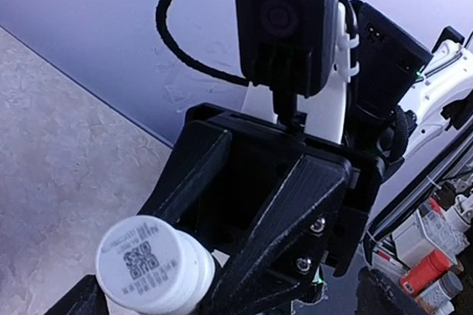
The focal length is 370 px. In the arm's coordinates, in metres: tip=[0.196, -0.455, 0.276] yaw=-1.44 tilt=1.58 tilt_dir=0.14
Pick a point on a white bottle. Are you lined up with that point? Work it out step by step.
White bottle: pixel (156, 271)
Spot straight below the gripper: (219, 305)
Error right in the picture ~ -0.024 m
Error up in the picture ~ -0.003 m
Picture right, in the arm's axes = (cos(yaw), sin(yaw)) = (cos(-1.44), sin(-1.44)) = (0.130, -0.991)
Picture up, in the arm's axes = (-sin(yaw), cos(yaw)) = (0.991, 0.130)
Move = error right * picture right + error up * picture up = -0.024 * (0.130, -0.991) + (-0.003) * (0.991, 0.130) = (-0.006, 0.023) m
New position = tip + move = (0.196, -0.455) + (-0.006, 0.023) = (0.190, -0.432) m
Distance to move = sqrt((-0.006)**2 + 0.023**2) = 0.024 m
Lined up (within 0.02 m)? 0.024 >= 0.02, so no
